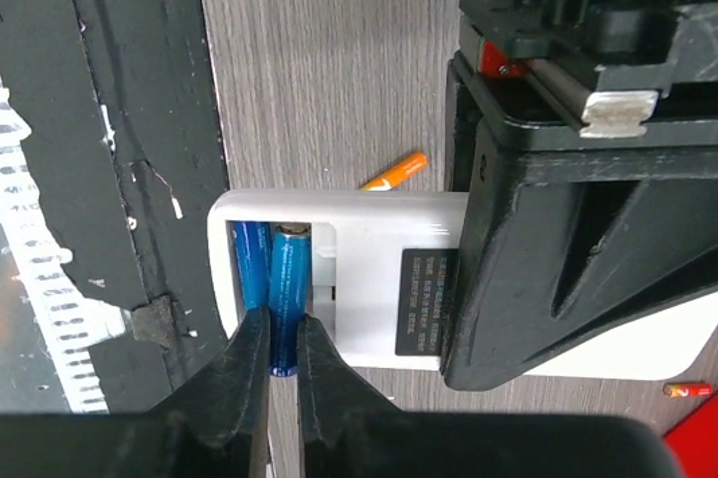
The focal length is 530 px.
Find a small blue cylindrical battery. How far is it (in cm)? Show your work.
Pixel: (293, 258)
Edges: (283, 375), (294, 224)
Span in the image = sqrt((294 - 283)^2 + (375 - 224)^2) = 151 px
Real span: about 4.0 cm
Depth = focal length * real span / span in the image = 530 * 4.0 / 151 = 14.0 cm
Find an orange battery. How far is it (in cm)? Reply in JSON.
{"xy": [416, 163], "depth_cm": 31.3}
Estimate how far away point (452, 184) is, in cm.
13.8
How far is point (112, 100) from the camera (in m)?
0.274
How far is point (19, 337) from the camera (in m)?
0.326
